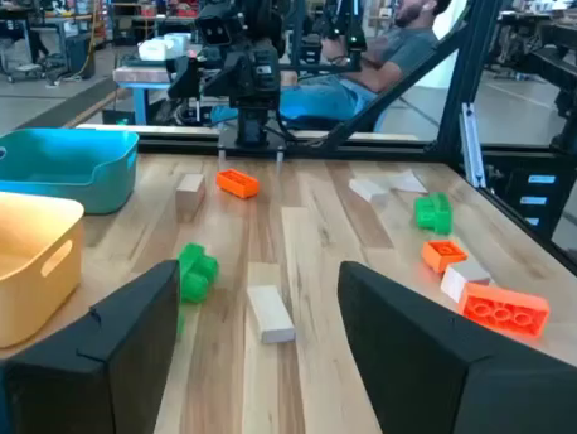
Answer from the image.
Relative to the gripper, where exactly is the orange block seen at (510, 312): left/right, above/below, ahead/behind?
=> Right: 240 mm, down: 153 mm, forward: 213 mm
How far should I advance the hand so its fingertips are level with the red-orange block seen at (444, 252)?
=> 305 mm
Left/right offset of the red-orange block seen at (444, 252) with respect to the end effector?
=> Right: 222 mm
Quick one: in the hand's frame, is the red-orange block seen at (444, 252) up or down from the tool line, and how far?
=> Down: 139 mm
